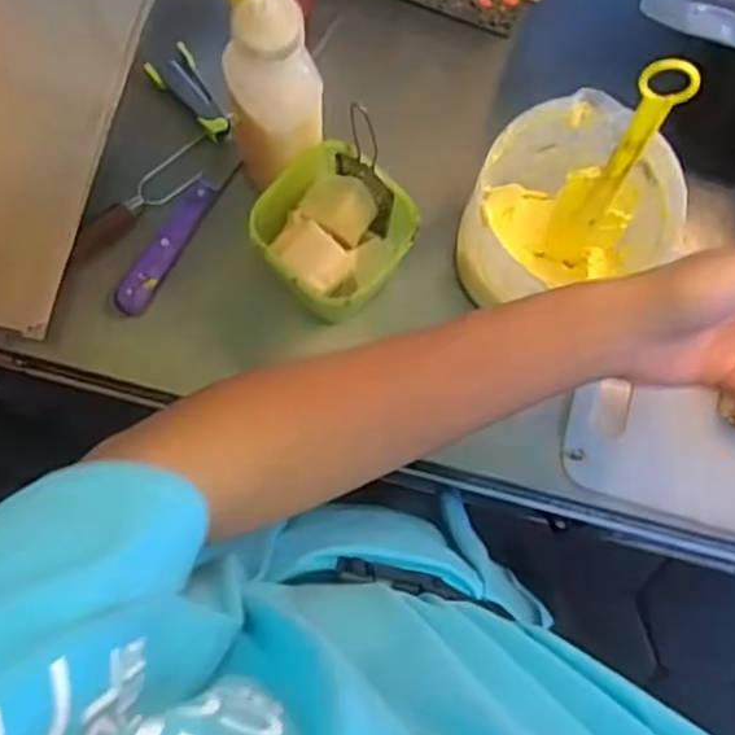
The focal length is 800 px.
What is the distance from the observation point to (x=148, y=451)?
36.0 centimetres

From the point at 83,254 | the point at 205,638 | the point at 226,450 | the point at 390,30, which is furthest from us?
the point at 390,30

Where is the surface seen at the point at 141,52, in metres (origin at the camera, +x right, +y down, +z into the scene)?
(-0.185, -0.259, 0.623)

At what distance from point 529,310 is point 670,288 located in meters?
0.071

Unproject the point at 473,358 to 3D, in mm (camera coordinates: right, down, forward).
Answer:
(52, -6, 399)

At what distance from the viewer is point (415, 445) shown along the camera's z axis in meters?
0.395

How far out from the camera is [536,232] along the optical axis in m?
0.603

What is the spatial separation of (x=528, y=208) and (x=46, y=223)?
0.366 m

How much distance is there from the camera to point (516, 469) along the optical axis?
65.1cm

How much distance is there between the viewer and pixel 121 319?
61.6 centimetres

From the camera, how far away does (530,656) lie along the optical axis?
353 millimetres

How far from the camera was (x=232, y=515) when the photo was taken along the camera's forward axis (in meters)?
0.366

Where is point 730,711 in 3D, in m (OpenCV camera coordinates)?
(0.565, 0.532, 1.339)

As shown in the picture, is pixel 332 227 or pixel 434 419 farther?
pixel 332 227

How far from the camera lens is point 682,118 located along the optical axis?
0.632m

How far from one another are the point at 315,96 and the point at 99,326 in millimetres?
254

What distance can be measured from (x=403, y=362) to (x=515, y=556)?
1048 millimetres

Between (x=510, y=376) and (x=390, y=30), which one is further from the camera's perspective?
(x=390, y=30)

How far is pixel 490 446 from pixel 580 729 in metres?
0.358

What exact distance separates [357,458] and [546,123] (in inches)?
10.95

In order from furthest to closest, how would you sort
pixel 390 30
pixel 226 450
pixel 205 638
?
pixel 390 30 > pixel 226 450 > pixel 205 638

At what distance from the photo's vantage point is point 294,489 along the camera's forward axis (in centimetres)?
37.6

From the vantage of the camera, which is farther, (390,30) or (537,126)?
(390,30)
